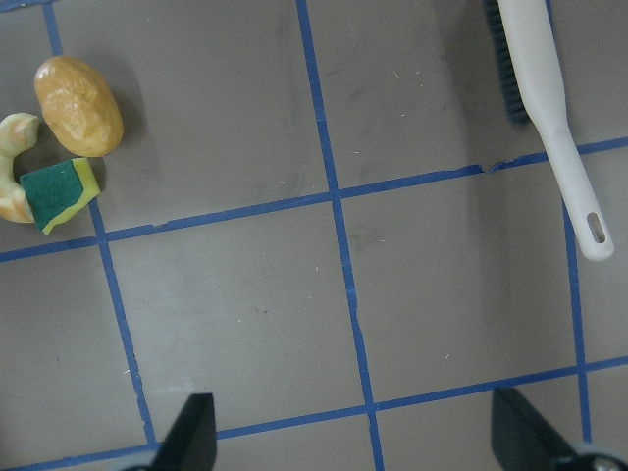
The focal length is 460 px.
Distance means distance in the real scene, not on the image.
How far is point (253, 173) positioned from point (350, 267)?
0.139 metres

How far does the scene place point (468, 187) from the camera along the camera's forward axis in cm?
46.7

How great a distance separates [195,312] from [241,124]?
0.201 metres

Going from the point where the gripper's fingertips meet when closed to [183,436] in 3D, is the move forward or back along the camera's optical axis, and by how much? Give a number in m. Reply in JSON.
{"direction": "back", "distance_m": 0.042}

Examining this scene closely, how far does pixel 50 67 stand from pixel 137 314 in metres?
0.249

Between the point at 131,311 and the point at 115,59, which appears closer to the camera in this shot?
the point at 115,59

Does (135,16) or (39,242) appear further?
(39,242)

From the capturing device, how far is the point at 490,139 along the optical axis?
1.511 feet

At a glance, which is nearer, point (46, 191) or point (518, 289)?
point (46, 191)

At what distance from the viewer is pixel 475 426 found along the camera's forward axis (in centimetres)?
50.9

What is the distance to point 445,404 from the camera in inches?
19.85

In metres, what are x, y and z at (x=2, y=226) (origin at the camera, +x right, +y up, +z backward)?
(-0.321, 0.011, -0.466)

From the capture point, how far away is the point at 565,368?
50.1 centimetres

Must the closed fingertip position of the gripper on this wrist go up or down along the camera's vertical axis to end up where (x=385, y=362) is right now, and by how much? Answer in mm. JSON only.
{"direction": "down", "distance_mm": 79}

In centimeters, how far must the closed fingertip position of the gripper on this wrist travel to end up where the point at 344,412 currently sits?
36.9

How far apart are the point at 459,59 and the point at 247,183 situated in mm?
243

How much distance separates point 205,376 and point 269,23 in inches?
14.51

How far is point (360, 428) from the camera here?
0.506 m

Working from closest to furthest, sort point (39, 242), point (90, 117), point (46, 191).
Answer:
point (90, 117), point (46, 191), point (39, 242)

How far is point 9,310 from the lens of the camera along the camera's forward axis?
47.7cm

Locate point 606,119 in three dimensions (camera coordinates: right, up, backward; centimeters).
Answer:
(29.6, 12.0, -46.0)

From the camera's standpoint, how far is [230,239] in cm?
47.0

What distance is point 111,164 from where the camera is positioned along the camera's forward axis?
1.502ft

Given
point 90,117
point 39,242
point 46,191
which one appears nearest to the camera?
point 90,117

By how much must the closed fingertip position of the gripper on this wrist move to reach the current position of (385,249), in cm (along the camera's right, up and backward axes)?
(6.1, 4.5, -31.5)

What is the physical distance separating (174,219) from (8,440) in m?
0.314

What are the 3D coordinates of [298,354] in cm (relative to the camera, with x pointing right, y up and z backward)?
(-1.8, -12.7, -49.1)
